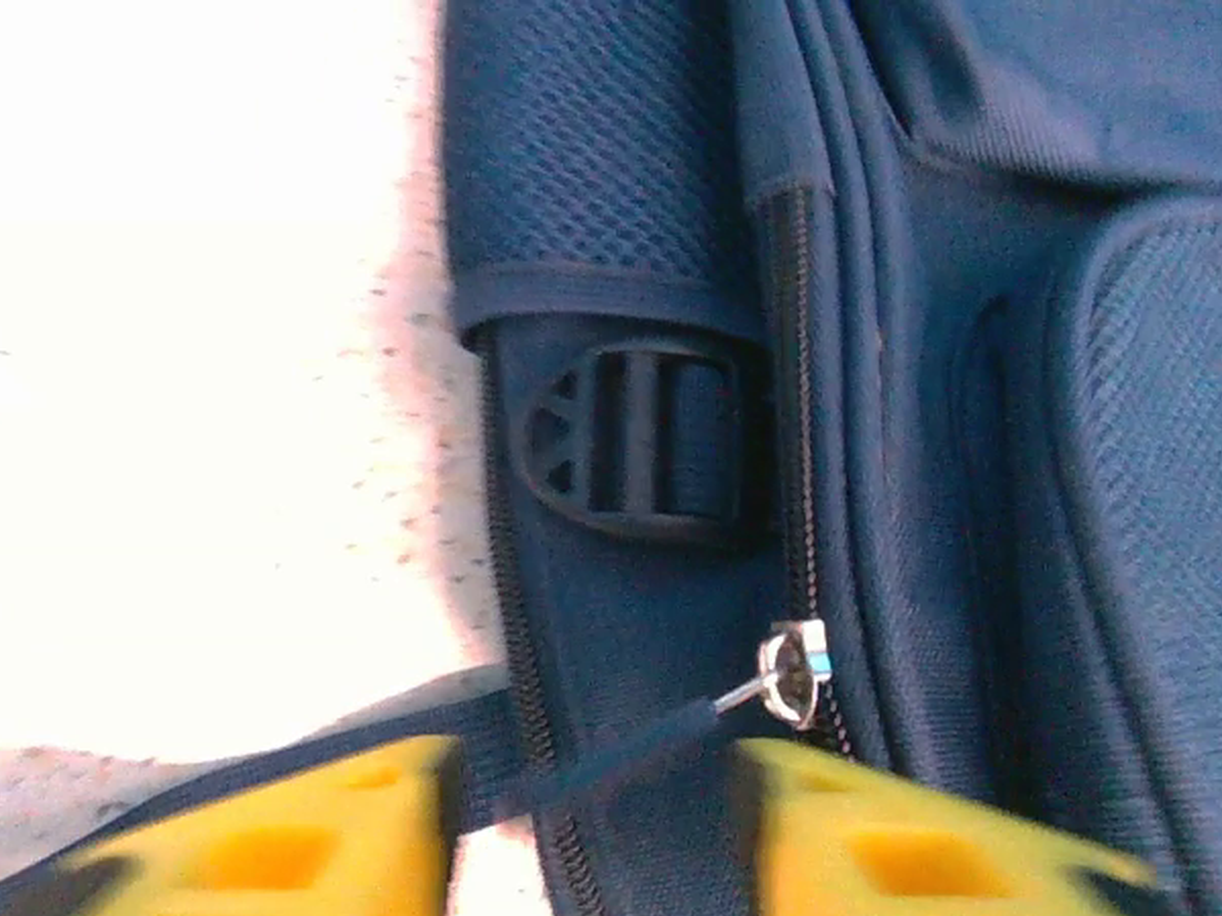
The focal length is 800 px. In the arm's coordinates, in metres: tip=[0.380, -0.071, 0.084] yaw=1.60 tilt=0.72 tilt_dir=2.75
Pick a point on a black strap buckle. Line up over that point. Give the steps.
Black strap buckle: at (637, 439)
Spot straight below the gripper: (484, 718)
Offset right in the picture: about 0.016 m
Offset up in the picture: about 0.049 m
Picture right, in the arm's axes = (cos(yaw), sin(yaw)) = (cos(1.60), sin(1.60)) = (-0.029, 1.000)
Picture up, in the arm's axes = (-sin(yaw), cos(yaw)) = (-1.000, -0.029)
Move = offset right * picture right + offset up * picture up = 0.016 * (-0.029, 1.000) + 0.049 * (-1.000, -0.029) = (-0.049, 0.015) m
Target = tip + move = (0.380, -0.071) + (-0.049, 0.015) = (0.331, -0.056) m
Distance to move = sqrt((-0.049)^2 + 0.015^2) = 0.051 m
Lined up already (within 0.02 m)? 0.051 >= 0.02, so no
